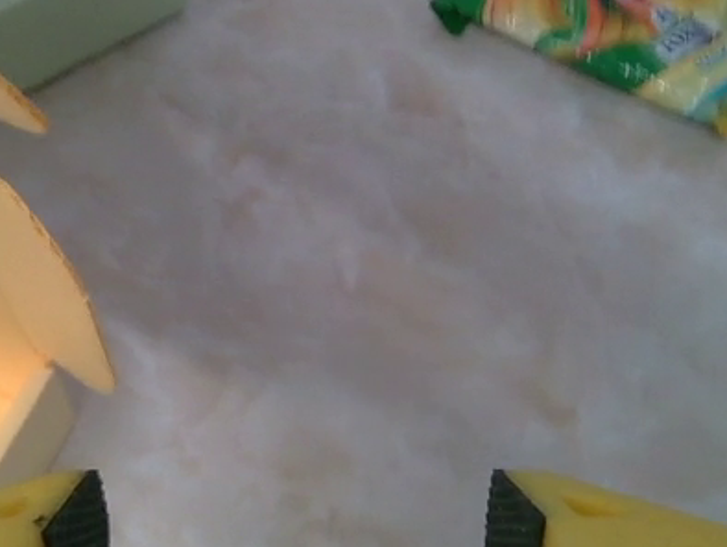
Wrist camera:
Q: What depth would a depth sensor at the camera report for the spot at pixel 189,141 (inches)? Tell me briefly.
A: Its depth is about 11.3 inches.
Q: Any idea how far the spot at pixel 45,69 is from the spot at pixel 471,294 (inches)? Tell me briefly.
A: 7.7 inches or so.
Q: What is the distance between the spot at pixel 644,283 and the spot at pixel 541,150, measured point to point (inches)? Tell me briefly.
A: Approximately 2.7 inches.
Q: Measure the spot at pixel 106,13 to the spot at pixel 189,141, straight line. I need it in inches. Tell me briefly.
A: 2.7 inches or so.
